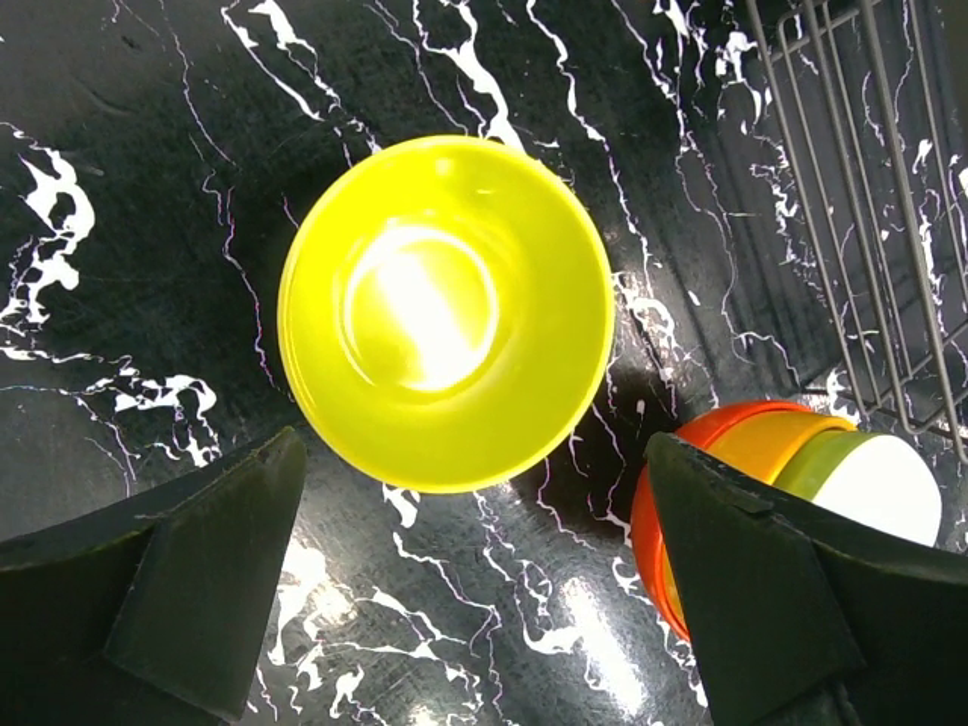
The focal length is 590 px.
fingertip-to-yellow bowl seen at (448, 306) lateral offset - left by 1.3 centimeters
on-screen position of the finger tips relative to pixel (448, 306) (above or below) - below
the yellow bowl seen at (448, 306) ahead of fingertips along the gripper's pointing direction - 8.5 centimeters
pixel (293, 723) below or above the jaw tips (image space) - below
